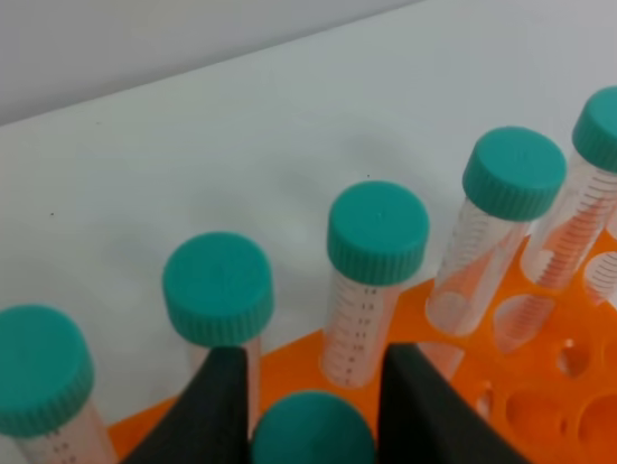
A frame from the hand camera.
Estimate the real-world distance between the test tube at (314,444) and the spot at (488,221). ~82 millimeters
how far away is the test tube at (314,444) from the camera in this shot ~101 millimeters
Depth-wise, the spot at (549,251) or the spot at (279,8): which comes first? the spot at (549,251)
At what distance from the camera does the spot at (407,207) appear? ~146 millimeters
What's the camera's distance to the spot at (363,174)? ~328 millimeters
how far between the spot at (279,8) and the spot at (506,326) ~234 millimeters
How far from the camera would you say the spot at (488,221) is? ~163 millimeters
